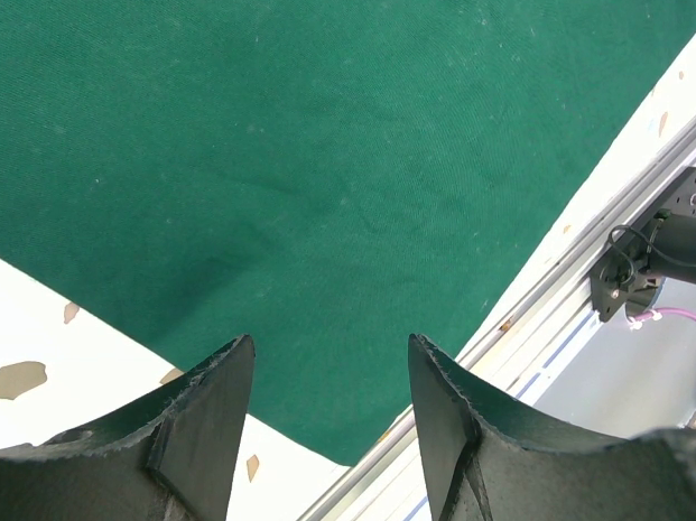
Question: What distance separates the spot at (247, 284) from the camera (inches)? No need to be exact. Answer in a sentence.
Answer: The distance between the lens and the spot at (247, 284) is 8 in.

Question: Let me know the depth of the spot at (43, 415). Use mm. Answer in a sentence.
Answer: In this image, the depth of the spot at (43, 415) is roughly 170 mm.

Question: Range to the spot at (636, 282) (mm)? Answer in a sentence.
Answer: Relative to the camera, the spot at (636, 282) sits at a depth of 438 mm.

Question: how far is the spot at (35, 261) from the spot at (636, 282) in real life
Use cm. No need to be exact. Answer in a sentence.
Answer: The segment joining the spot at (636, 282) and the spot at (35, 261) has a length of 49 cm.

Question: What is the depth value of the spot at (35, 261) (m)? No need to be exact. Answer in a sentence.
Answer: The spot at (35, 261) is at a depth of 0.15 m.

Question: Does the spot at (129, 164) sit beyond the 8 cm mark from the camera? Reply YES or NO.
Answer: YES

